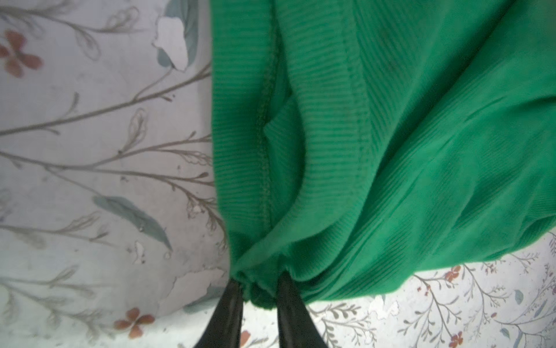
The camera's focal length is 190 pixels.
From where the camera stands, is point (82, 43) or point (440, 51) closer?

point (82, 43)

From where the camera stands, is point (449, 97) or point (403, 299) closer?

point (449, 97)

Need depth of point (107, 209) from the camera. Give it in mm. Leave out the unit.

74

